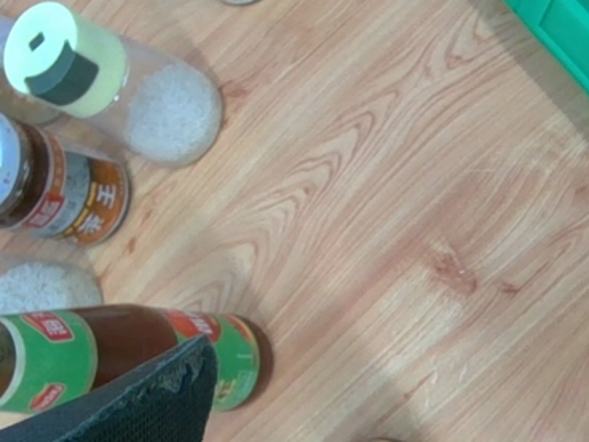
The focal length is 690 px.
Operator: Give the depth of the spot at [366, 149] relative to the camera.
A: 38 cm
B: 117 cm
C: 56 cm
D: 81 cm
Robot: A
Operator: Give the depth of the spot at [259, 181] relative to the camera.
A: 22 cm
B: 42 cm
Robot: B
Operator: Give the depth of the spot at [257, 433] relative to the camera.
A: 63 cm
B: 24 cm
C: 39 cm
Robot: C
Operator: Give the depth of the spot at [272, 366] relative to the camera.
A: 73 cm
B: 21 cm
C: 39 cm
Robot: C
